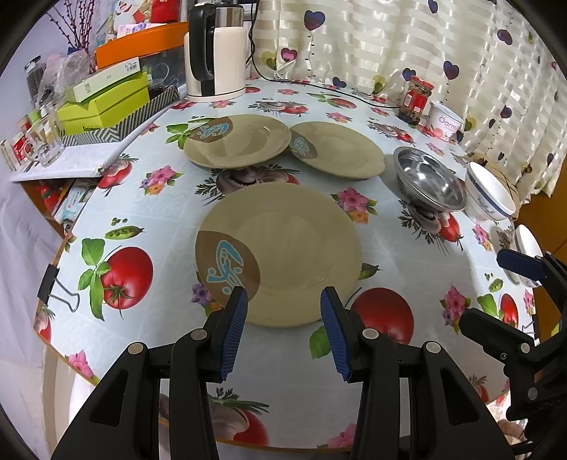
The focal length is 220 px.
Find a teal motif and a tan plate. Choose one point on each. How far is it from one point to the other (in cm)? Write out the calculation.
Teal motif: at (227, 275), depth ≈ 17.4 cm
Tan plate: at (280, 240), depth ≈ 20.3 cm
Offset across the image ≈ 5.2 cm
Depth offset = 20.3 - 17.4 = 2.9 cm
Distance = √(offset across the image² + depth offset²) = √(5.2² + 2.9²) = 6.0 cm
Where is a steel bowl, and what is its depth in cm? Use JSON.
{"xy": [430, 184], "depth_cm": 27.9}
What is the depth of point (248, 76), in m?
0.516
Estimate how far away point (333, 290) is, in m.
0.111
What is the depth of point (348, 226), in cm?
20.7
